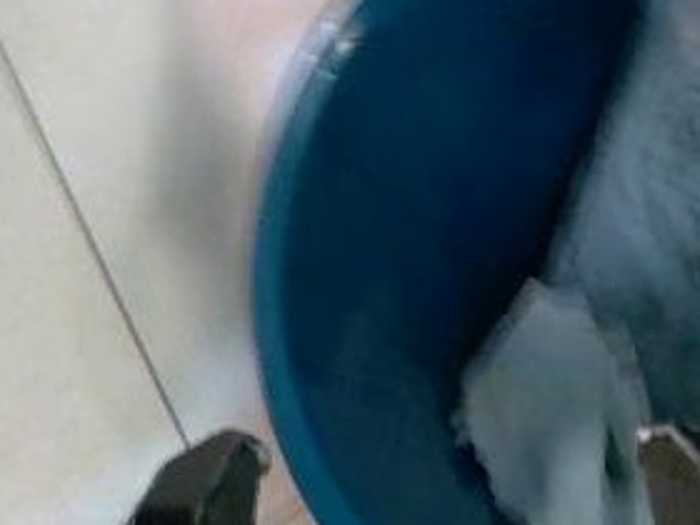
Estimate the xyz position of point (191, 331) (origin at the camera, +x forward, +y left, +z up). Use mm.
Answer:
(712, 109, -48)

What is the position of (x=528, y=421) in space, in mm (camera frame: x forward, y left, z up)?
(495, -87, -77)

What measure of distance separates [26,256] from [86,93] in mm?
132

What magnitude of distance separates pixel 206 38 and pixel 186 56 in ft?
0.064

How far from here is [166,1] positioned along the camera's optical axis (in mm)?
800

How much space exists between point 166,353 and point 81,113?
0.210 m

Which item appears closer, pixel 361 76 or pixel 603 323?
pixel 361 76

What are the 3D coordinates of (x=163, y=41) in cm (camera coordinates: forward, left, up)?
(79.1, 13.8, 16.3)

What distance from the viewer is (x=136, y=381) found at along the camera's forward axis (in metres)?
0.715

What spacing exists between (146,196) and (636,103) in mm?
431

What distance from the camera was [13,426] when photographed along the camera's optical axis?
74.0 centimetres

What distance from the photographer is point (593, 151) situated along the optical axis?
456mm

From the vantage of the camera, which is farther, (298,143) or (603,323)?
(603,323)

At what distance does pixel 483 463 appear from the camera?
19.69 inches

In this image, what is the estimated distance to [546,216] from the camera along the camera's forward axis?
504mm

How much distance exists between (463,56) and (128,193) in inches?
16.52

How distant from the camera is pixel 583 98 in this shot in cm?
44.7

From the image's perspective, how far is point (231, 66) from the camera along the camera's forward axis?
76.3cm

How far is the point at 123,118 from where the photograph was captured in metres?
0.785

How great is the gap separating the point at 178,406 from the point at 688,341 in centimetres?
36.2
